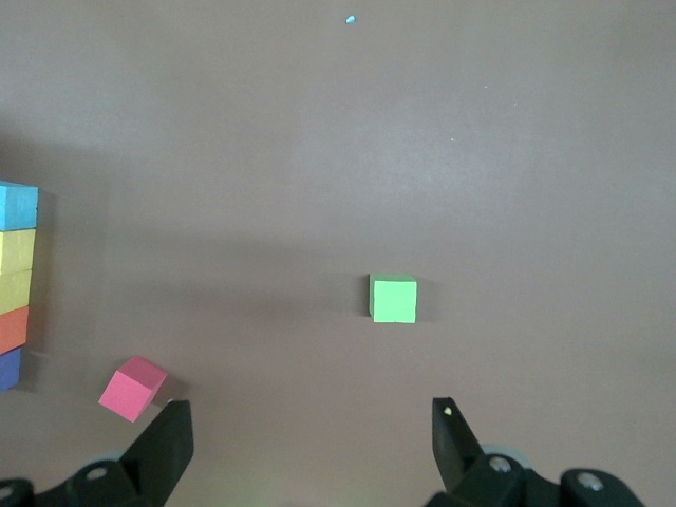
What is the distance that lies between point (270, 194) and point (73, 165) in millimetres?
298

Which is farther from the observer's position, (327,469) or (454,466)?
(327,469)

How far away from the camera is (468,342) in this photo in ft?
2.094

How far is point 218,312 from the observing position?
0.634 m

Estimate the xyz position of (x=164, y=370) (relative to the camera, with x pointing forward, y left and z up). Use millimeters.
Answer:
(649, 281, -184)

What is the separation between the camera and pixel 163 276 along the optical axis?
627mm

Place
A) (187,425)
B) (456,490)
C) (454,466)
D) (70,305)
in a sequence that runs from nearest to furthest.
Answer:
(456,490)
(454,466)
(187,425)
(70,305)

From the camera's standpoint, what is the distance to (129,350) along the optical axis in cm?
64.4

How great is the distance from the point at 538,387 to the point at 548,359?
48mm

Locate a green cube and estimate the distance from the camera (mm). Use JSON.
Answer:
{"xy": [393, 298], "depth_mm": 569}

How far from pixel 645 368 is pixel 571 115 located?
413 millimetres

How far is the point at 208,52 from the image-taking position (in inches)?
22.79

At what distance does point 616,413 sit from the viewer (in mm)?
652

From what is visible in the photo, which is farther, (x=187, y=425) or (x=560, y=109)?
(x=560, y=109)

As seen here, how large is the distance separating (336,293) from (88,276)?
38.5 cm

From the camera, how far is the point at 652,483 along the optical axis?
66.9 centimetres

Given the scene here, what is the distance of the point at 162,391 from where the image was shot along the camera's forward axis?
654 millimetres

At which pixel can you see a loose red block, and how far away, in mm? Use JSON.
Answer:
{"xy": [133, 388], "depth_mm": 592}

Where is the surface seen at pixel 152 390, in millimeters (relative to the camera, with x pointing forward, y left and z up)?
(599, 277, -199)
